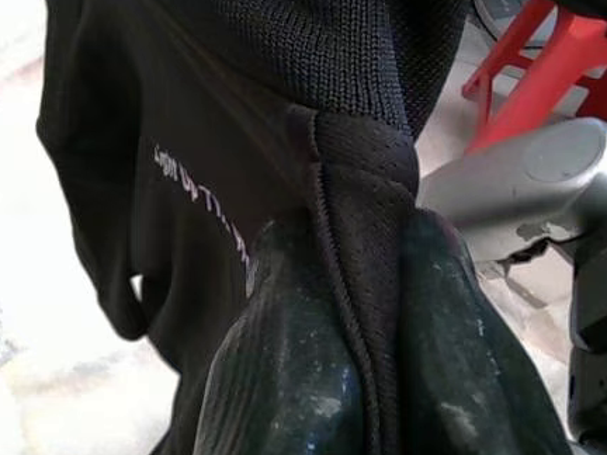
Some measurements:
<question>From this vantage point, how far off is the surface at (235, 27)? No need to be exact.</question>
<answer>Around 4 inches.</answer>
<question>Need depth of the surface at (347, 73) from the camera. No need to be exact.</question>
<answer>Around 3 inches.</answer>
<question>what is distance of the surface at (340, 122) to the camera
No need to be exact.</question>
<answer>Around 3 inches.</answer>
